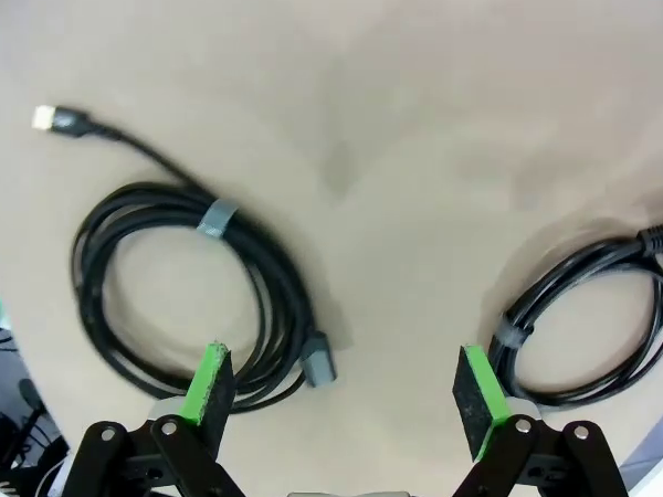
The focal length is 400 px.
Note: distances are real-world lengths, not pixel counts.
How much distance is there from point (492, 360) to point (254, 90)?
0.197 metres

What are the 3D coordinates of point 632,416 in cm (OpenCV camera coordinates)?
(26.8, 14.9, 26.0)

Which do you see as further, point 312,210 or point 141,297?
point 141,297

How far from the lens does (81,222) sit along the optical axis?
0.664 feet

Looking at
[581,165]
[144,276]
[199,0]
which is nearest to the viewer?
[199,0]

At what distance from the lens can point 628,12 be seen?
0.133 metres

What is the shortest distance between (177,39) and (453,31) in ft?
0.408

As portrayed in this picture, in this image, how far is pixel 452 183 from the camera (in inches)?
7.17

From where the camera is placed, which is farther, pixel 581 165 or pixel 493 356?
pixel 493 356

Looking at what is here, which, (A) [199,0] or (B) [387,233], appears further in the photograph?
(B) [387,233]

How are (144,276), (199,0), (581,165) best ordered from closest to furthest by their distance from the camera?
(199,0)
(581,165)
(144,276)

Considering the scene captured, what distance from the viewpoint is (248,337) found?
0.229 metres

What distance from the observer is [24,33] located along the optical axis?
0.498ft

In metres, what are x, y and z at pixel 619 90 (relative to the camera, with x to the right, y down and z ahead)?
(0.144, -0.080, 0.152)

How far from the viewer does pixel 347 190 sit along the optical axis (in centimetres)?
18.7

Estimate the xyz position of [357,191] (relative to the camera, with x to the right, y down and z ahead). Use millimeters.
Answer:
(12, -27, 187)

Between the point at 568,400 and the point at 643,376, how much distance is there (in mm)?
62

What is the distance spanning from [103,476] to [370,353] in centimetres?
17.5

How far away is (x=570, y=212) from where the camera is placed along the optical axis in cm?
18.4

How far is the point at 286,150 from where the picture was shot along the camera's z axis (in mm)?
180

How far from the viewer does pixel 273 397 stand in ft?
0.814

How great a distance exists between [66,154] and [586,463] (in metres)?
0.260

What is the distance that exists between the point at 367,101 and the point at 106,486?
170mm
